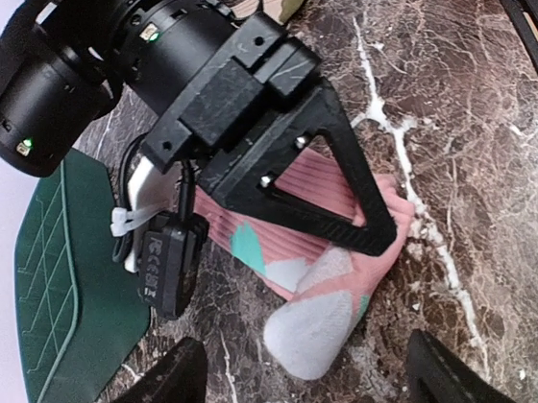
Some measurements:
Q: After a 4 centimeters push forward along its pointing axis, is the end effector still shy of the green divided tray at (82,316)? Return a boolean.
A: True
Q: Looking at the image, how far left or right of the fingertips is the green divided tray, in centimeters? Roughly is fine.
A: 18 centimeters to the left.
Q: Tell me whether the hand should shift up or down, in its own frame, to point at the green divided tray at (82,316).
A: Down.
